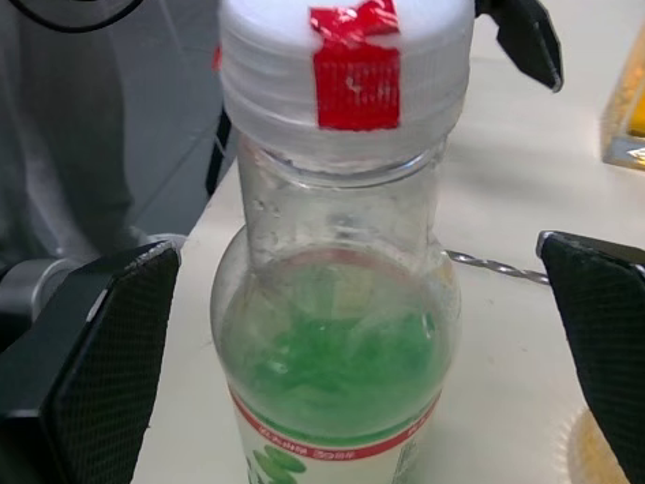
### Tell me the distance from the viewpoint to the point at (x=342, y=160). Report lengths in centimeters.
About 7.6 centimeters from the camera.

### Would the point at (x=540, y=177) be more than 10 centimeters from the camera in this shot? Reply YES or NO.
YES

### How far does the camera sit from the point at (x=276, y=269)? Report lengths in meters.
Depth: 0.115 meters.

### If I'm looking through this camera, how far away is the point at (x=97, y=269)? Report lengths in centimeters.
Depth: 7.7 centimeters.

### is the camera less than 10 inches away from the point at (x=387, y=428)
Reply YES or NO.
YES

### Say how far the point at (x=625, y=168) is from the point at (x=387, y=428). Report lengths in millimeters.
My estimate is 294 millimeters.

